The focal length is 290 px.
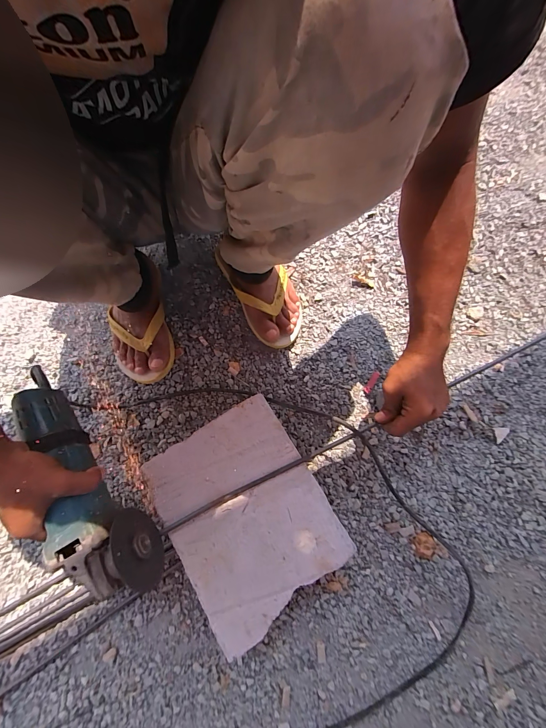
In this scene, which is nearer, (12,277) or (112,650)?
(12,277)

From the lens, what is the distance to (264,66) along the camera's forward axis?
0.418 ft

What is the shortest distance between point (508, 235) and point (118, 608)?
922 millimetres

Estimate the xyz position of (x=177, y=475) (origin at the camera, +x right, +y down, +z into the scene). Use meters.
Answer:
(-0.130, 0.151, 0.392)

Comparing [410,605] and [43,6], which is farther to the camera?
[410,605]

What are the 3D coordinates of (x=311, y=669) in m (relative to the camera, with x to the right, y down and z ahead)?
(0.051, 0.410, 0.388)

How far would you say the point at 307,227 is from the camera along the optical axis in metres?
0.231

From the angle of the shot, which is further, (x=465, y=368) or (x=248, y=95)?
(x=465, y=368)

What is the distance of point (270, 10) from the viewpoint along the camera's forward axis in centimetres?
11.6

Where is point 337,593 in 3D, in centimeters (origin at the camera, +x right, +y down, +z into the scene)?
(9.1, 32.4, 40.8)

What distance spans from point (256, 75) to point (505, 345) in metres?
0.569

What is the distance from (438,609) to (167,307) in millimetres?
637

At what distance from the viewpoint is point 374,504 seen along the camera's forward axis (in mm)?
440

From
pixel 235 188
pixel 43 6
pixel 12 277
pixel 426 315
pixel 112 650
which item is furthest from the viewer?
pixel 112 650

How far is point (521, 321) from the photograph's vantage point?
518mm

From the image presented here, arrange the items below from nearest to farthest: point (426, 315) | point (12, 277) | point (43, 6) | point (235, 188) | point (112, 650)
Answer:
point (43, 6)
point (235, 188)
point (12, 277)
point (426, 315)
point (112, 650)

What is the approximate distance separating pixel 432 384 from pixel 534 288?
1.204ft

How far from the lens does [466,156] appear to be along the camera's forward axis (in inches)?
11.80

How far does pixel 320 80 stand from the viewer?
0.121 m

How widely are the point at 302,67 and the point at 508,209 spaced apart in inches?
27.04

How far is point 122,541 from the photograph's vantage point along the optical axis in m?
0.304

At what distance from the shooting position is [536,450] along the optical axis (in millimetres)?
451

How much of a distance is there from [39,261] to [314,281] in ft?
1.377
